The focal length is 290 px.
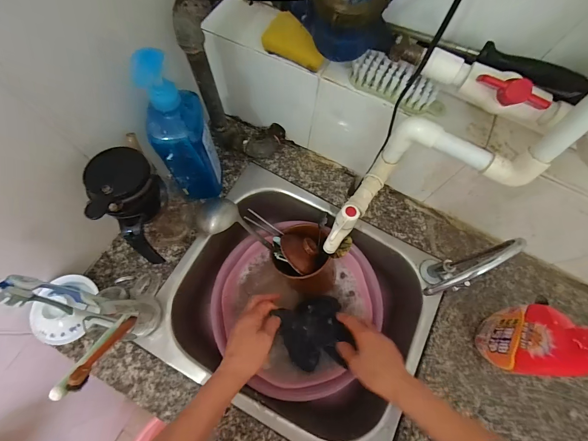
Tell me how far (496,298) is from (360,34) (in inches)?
18.81

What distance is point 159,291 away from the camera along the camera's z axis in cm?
47.8

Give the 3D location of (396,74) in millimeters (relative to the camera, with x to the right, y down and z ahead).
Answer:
(138, -197, 389)

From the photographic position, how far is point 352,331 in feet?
1.510

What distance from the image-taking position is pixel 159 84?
0.337 metres

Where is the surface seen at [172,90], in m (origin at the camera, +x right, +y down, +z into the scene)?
(-0.148, -0.158, 0.353)

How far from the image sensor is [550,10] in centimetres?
31.8

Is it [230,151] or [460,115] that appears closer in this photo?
[460,115]

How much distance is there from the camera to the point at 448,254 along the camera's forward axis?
52.6cm

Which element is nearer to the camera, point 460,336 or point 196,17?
point 196,17

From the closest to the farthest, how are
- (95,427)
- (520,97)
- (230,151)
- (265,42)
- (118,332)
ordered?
(520,97)
(118,332)
(265,42)
(230,151)
(95,427)

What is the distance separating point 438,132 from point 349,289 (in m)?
0.342

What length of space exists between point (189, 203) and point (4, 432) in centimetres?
47.6

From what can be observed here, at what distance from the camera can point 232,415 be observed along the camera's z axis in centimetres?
42.2

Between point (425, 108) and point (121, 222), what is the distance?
0.429 m

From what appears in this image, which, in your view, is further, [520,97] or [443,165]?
[443,165]

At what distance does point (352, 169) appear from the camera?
1.919ft

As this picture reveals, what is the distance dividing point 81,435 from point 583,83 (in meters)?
1.397

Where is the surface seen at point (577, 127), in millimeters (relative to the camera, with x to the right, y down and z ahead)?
(290, -95, 295)

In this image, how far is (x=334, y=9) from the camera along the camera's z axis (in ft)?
0.986

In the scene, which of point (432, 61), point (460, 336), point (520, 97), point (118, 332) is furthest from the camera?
point (460, 336)

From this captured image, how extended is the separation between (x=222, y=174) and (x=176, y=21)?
0.820ft

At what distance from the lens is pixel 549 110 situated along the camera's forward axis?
326mm
